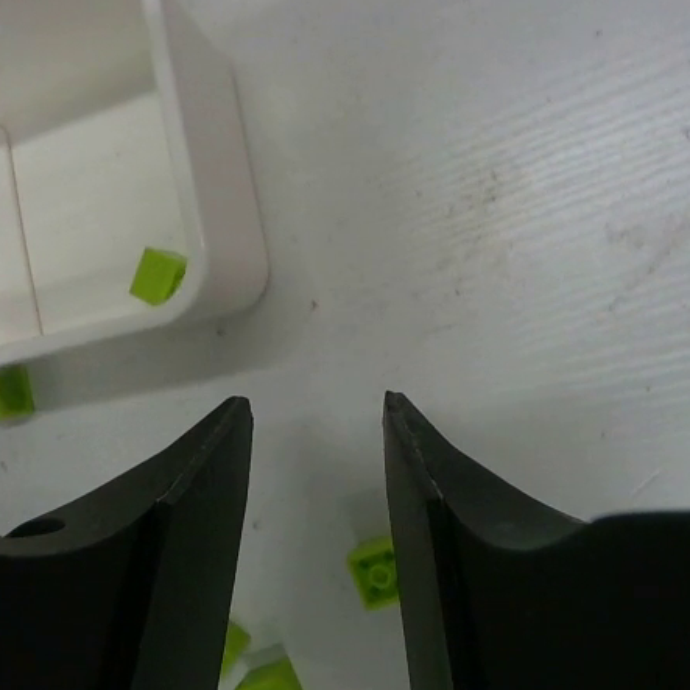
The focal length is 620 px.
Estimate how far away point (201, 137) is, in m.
0.15
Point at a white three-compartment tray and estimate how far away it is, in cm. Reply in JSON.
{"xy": [45, 117], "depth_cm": 21.3}
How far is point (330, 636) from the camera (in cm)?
18.8
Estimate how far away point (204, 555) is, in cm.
9.7
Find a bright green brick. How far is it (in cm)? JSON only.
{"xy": [371, 561], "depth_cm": 17.5}
